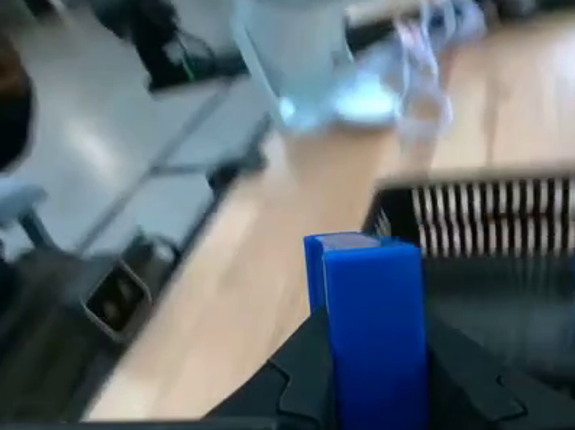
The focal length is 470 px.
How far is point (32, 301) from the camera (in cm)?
39.8
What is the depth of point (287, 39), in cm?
40.3
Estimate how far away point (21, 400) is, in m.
0.313
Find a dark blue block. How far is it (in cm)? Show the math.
Position in the image: (364, 342)
Edge pixels: (330, 342), (425, 333)
Span in pixels = √((425 - 330)² + (342 - 333)²) = 95 px
Physical span ≈ 1.7 cm
Depth = focal length · physical span / span in pixels = 470 · 1.7 / 95 = 8.4 cm
